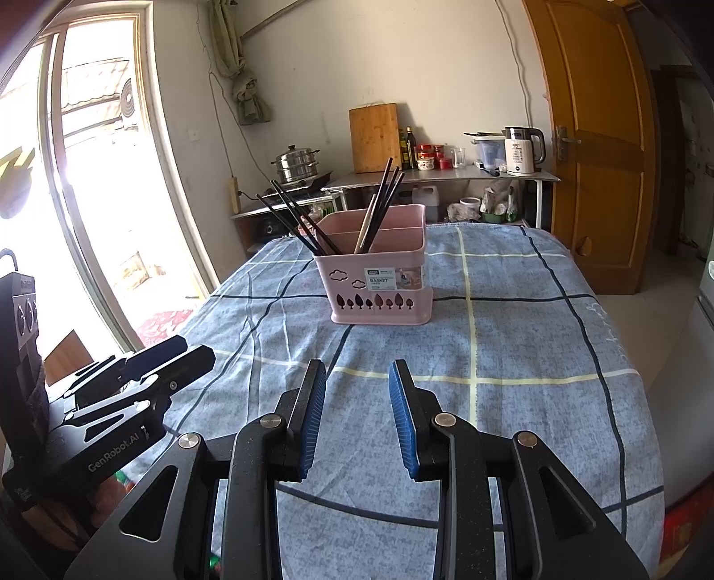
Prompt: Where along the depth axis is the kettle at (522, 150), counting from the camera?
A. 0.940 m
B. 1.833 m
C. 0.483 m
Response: A

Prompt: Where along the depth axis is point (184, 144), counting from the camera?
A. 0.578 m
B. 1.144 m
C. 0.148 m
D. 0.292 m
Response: B

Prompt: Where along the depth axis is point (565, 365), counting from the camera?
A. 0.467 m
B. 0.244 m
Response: B

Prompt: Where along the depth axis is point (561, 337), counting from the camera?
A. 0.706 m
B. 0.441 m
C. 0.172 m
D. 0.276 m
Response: D

